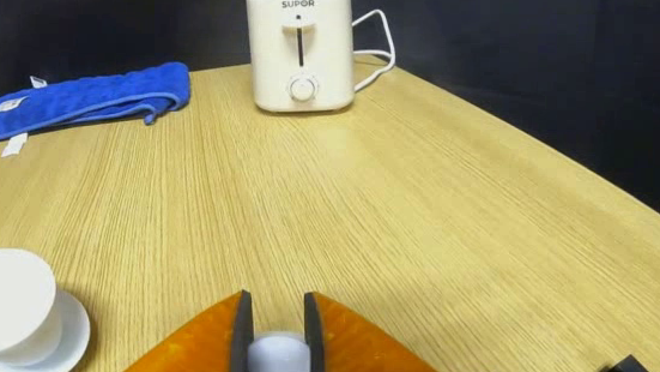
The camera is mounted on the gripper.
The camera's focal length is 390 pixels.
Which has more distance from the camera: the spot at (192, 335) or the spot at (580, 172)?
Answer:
the spot at (580, 172)
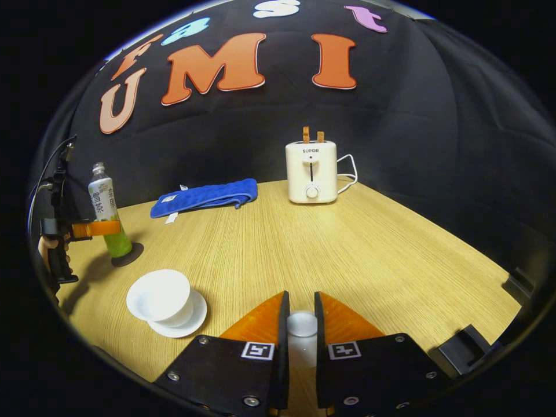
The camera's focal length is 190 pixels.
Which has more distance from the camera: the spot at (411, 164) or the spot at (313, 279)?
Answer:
the spot at (411, 164)
